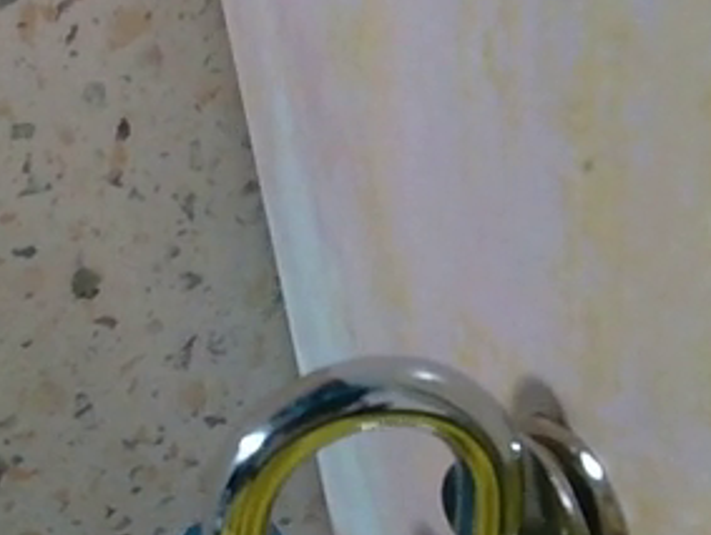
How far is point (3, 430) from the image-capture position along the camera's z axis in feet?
0.347

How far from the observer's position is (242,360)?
0.118 meters

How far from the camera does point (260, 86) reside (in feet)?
0.335

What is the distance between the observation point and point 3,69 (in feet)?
0.304

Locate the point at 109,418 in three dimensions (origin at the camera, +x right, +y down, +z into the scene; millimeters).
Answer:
(-29, 18, 112)

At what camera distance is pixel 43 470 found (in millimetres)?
110

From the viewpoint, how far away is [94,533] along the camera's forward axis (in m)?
0.116

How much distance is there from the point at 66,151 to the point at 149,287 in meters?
0.018

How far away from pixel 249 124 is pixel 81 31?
2.1 centimetres

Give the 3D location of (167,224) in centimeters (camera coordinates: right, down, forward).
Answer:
(-2.1, -0.5, 10.7)

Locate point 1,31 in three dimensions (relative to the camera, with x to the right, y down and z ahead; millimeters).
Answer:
(-34, -22, 91)

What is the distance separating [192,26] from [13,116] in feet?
0.067

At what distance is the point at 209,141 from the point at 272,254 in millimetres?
16

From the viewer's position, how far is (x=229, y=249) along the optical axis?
0.367ft

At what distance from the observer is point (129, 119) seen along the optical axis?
101 millimetres

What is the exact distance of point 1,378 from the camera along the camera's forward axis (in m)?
0.104

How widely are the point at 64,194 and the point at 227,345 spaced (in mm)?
28
